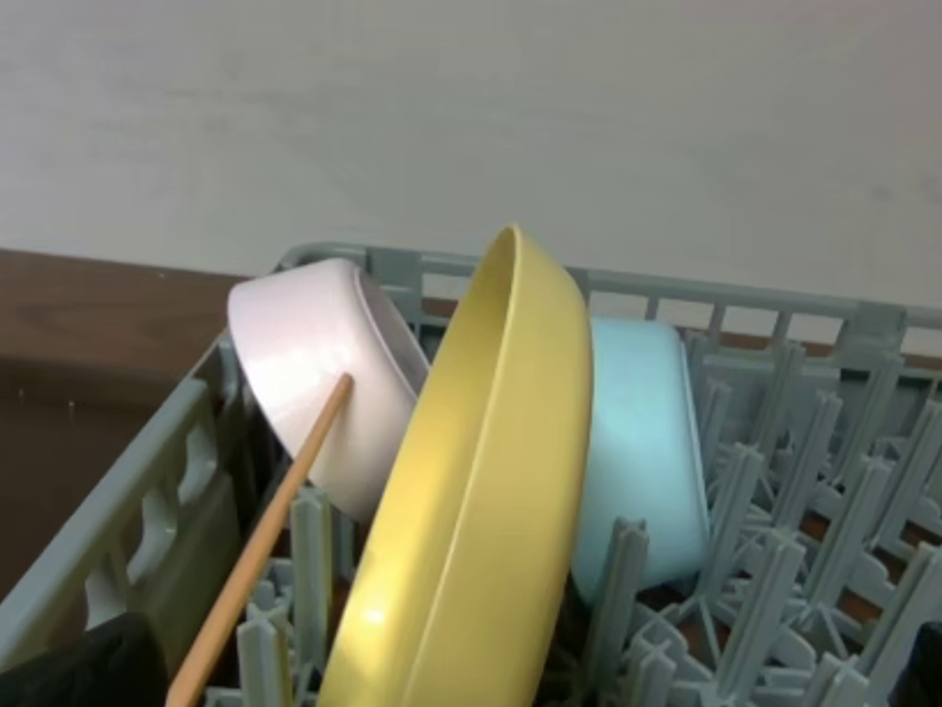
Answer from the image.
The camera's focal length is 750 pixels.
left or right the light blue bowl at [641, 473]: Right
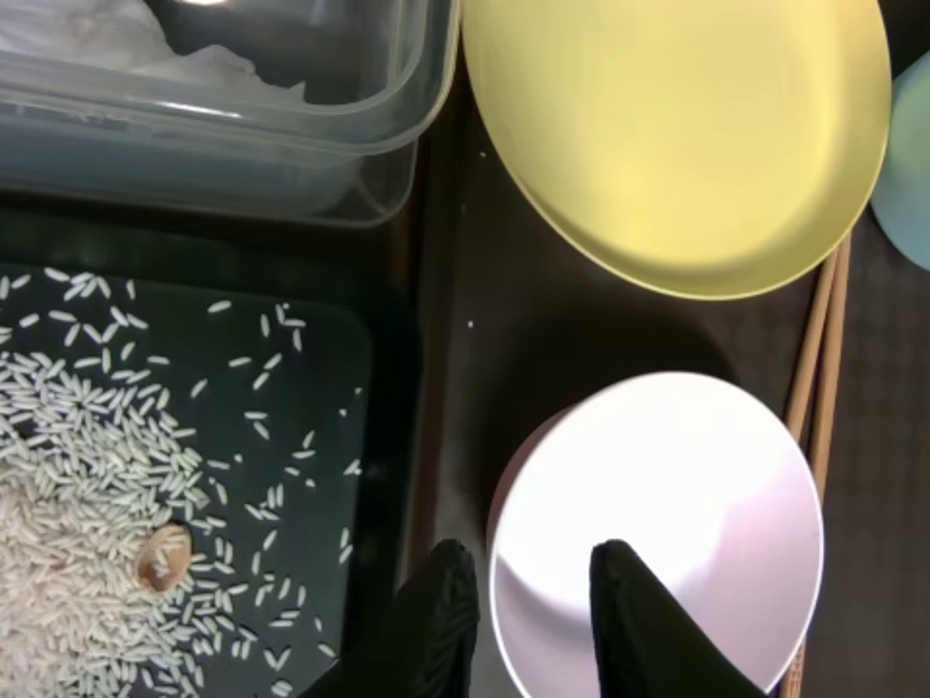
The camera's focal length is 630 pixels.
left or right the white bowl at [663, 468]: Right
